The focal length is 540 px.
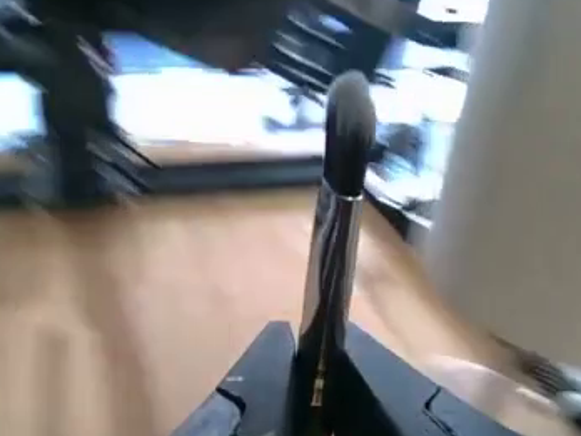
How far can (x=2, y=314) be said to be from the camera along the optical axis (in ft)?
1.547

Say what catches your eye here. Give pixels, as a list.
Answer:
- dark tuft (348, 102)

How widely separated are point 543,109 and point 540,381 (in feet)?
1.090

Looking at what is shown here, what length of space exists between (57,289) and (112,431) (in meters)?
0.183

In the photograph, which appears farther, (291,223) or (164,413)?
(291,223)

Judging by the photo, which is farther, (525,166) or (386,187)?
(386,187)

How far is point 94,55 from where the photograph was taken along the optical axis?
0.585 metres

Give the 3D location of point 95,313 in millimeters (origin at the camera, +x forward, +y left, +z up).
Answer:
(489, 180, -88)

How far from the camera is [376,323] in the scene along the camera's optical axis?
1.726 feet

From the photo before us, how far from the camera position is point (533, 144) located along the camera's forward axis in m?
0.227

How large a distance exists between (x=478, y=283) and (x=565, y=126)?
80 mm

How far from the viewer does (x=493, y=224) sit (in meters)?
0.247

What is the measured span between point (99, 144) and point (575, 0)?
21.44 inches

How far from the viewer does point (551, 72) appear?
217 mm

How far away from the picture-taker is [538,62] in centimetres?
22.0

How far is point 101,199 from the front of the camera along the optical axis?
66.3 cm

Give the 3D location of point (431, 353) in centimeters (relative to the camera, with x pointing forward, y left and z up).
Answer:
(49.7, -12.9, -12.5)

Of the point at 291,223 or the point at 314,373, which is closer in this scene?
the point at 314,373
